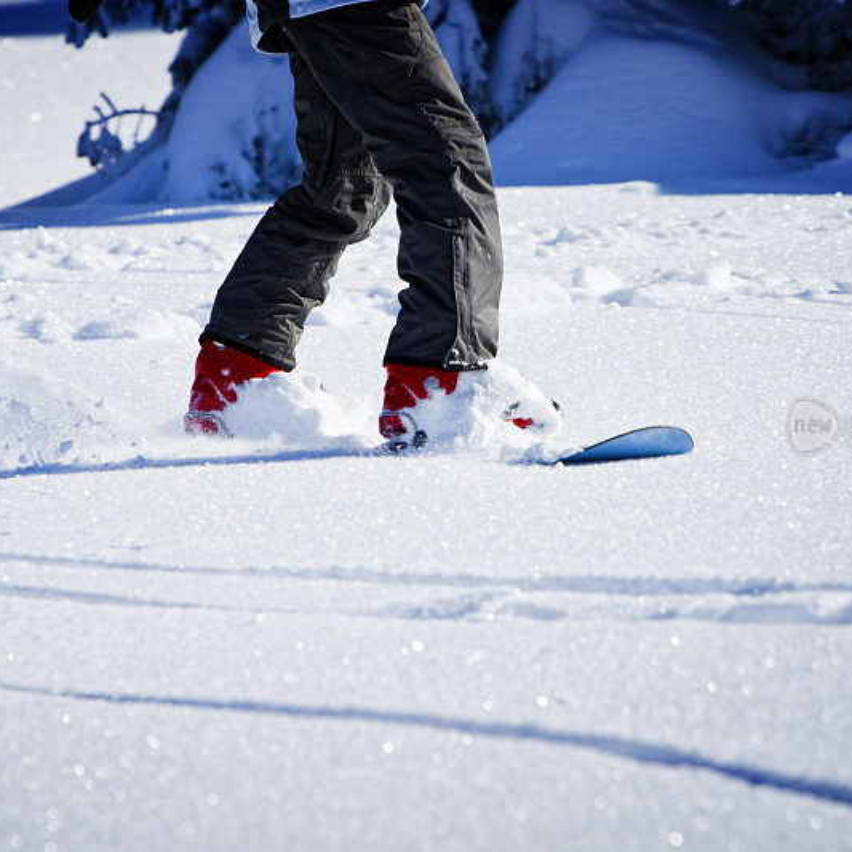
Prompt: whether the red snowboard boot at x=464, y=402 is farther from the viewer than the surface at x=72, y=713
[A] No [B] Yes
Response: B

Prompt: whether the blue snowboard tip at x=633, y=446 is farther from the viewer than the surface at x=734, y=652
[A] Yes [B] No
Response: A

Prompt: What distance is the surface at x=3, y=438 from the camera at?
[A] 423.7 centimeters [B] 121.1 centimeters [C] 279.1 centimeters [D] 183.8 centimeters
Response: C

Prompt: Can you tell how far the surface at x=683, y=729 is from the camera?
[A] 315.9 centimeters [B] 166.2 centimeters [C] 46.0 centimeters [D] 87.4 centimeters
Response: B

